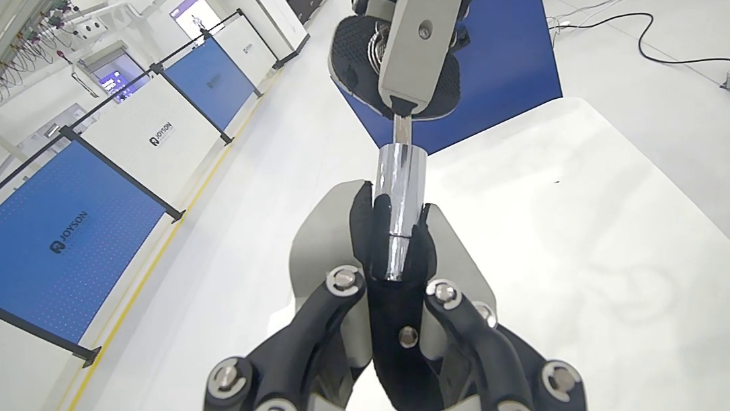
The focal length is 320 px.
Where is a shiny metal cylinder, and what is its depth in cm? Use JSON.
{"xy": [402, 167], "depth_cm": 11.7}
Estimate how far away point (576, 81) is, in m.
1.597
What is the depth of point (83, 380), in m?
2.061
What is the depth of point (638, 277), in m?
0.327
